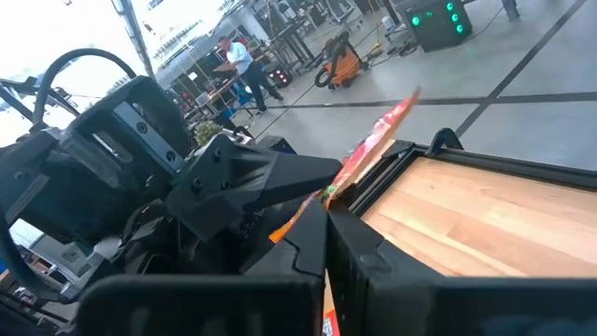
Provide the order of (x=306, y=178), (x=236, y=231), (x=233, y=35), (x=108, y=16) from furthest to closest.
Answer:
(x=233, y=35), (x=108, y=16), (x=236, y=231), (x=306, y=178)

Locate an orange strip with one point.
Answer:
(330, 195)

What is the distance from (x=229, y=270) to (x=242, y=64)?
503.3 centimetres

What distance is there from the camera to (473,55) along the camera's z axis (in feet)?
9.41

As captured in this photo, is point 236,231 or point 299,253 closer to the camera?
point 299,253

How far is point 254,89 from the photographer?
4.99 meters

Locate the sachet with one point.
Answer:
(379, 145)

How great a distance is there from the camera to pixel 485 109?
2.15 meters

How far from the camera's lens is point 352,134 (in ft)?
10.30

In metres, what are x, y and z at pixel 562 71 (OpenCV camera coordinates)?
(1.740, -0.637, 1.962)

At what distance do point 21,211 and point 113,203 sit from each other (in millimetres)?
50

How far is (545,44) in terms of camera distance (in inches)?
90.17

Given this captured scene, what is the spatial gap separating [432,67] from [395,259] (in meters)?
3.66

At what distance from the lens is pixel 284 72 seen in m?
5.16

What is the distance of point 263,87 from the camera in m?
5.09

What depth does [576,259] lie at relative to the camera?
0.35 m

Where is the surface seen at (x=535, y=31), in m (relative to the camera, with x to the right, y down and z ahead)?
(1.997, -1.149, 2.499)

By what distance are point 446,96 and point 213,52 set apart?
137.49 inches

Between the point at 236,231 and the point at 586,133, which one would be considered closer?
the point at 236,231
